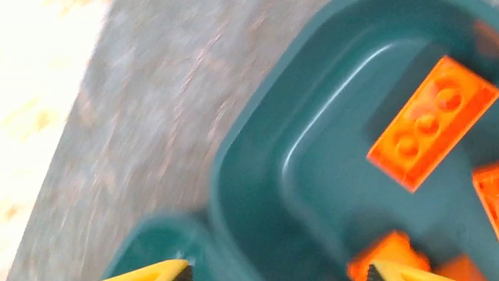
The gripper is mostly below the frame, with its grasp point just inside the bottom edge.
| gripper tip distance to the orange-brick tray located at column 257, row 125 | 10 cm |
